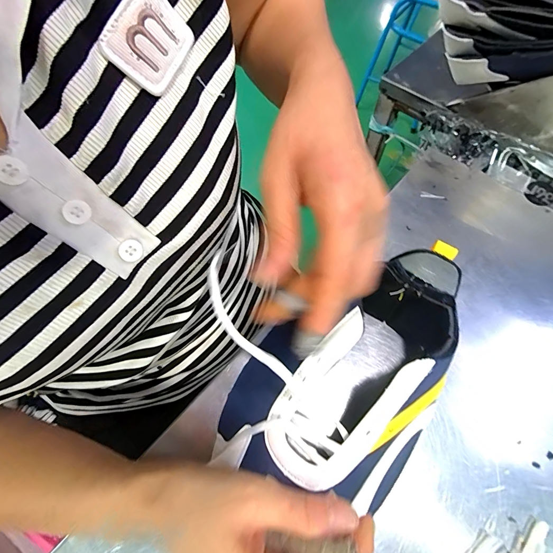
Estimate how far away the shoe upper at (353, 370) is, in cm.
24.1
